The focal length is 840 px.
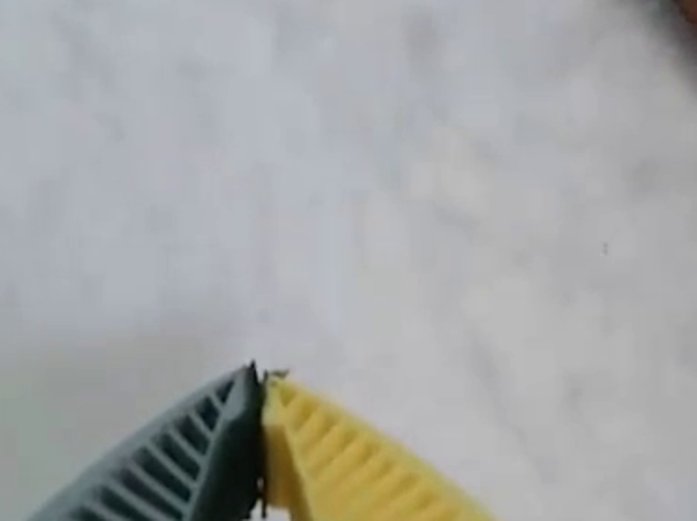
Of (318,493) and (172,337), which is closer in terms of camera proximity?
(318,493)

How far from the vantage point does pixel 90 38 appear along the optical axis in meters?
0.160

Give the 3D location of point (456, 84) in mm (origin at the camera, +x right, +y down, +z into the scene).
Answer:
(20, -33, 157)

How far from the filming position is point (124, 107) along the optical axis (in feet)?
0.514

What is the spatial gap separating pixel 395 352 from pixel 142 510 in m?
0.061

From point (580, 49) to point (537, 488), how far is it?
79mm

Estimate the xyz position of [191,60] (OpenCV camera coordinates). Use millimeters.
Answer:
(-30, -38, 158)

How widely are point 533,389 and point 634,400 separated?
0.017 m

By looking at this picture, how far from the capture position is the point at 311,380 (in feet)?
0.480

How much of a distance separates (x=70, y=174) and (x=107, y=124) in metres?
0.012

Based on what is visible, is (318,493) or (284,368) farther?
(284,368)

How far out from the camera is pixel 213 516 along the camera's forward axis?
0.101m

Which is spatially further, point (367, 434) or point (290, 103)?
point (290, 103)

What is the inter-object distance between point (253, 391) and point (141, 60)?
0.072m

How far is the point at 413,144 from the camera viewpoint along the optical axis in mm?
155

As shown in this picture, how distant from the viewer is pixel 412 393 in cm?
14.6

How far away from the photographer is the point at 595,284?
0.490 feet

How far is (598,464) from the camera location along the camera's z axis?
14.3 cm

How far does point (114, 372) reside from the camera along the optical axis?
147 millimetres

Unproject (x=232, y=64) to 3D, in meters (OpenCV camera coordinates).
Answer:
(-0.022, -0.037, 0.158)
